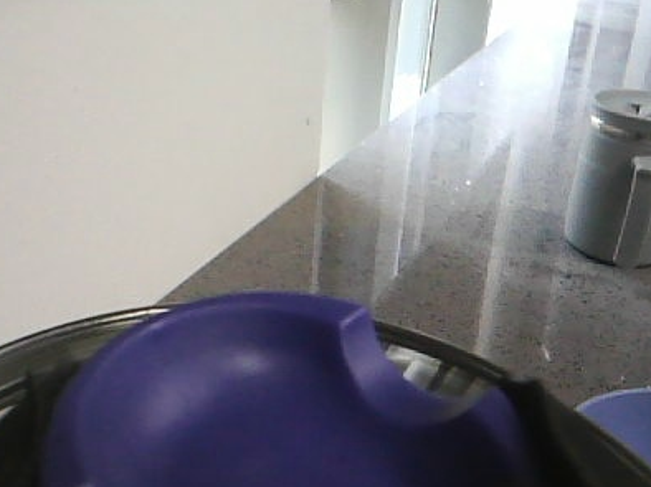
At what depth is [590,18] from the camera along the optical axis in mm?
1573

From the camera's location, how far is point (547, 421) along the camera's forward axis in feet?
0.300

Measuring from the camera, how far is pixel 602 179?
2.137 ft

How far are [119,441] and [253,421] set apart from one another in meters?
0.016

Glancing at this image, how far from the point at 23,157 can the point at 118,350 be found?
1.108 ft

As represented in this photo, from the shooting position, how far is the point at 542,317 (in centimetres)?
59.6

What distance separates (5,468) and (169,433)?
0.020m

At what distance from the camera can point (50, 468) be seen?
0.278 ft

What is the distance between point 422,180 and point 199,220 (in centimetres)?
28.2

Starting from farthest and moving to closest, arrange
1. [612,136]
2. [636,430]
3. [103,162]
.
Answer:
1. [612,136]
2. [103,162]
3. [636,430]

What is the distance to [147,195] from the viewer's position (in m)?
0.520

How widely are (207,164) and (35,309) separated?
18.1cm

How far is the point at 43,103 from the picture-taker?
41.0 centimetres

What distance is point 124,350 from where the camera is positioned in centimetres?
9.9

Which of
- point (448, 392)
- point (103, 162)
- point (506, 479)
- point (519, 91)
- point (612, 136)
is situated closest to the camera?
point (506, 479)

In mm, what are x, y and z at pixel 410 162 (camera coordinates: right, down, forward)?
(87, -83, 834)

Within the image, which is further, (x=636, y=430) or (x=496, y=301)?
(x=496, y=301)

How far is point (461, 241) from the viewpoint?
2.266ft

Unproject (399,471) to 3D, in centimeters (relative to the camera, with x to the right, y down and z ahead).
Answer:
(0.8, 2.6, 9.5)

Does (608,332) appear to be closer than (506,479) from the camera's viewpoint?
No

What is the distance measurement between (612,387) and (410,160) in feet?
1.201

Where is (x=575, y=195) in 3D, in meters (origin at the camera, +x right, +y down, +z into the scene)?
(0.209, -0.040, 0.689)
